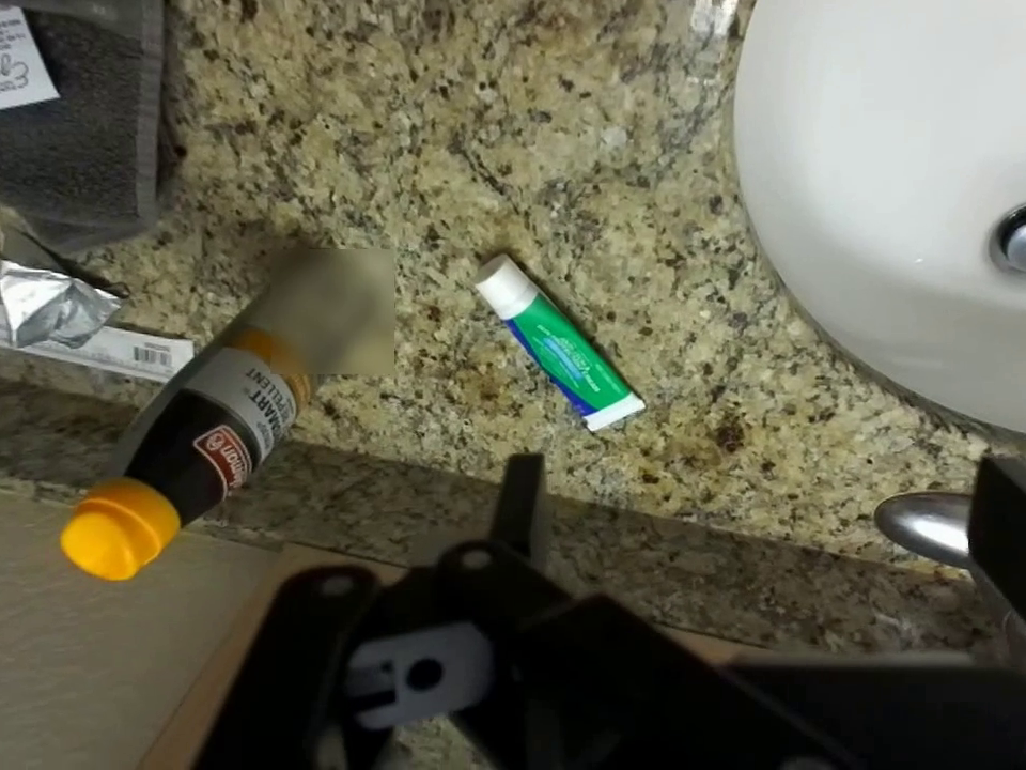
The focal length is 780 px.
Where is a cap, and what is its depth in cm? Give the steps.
Location: (121, 527)
Endpoints: (82, 569), (153, 489)
Size in the image = √((153 - 82)² + (569 - 489)²) = 107 px
True size ≈ 3.7 cm
Distance = focal length · true size / size in the image = 780 · 3.7 / 107 = 27.0 cm
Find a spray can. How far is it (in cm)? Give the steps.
Location: (216, 420)
Endpoints: (181, 370), (271, 452)
Size in the image = √((271 - 181)² + (452 - 370)²) = 122 px
True size ≈ 4.9 cm
Distance = focal length · true size / size in the image = 780 · 4.9 / 122 = 31.3 cm
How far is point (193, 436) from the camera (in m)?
0.302
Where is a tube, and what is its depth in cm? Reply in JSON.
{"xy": [605, 402], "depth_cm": 43.4}
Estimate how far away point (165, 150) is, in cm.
40.0
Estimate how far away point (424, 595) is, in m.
0.113
